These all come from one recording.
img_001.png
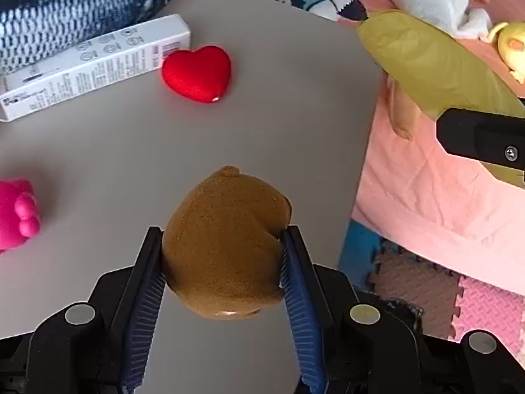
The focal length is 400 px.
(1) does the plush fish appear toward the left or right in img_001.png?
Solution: left
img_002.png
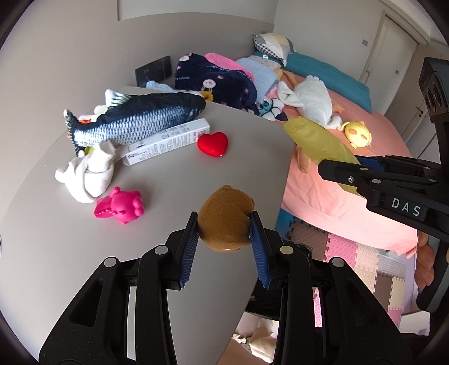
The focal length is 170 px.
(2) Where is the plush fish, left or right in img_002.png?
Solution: left
